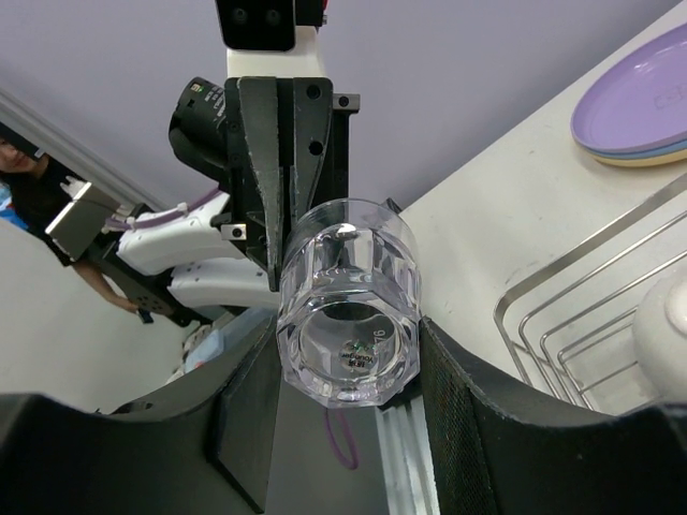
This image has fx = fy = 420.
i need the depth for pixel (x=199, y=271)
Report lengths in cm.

~52.4cm

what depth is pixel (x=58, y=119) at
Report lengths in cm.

~62.8cm

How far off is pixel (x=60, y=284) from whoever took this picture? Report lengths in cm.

~215.3cm

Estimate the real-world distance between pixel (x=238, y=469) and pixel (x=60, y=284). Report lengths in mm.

~2545mm

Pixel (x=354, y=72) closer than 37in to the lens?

Yes

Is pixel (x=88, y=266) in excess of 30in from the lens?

Yes

